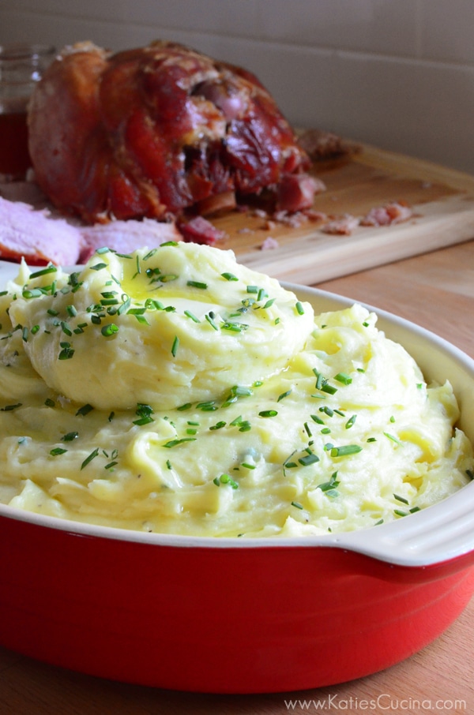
Find the distance between the sliced ham at (126, 236) and the camera. (in centimeters) Tell me briefly.

85.6 cm from the camera.

Next: overall length of the ham crumb at (387, 215). (in centimeters) Answer in a sentence.

It's 3.3 cm long.

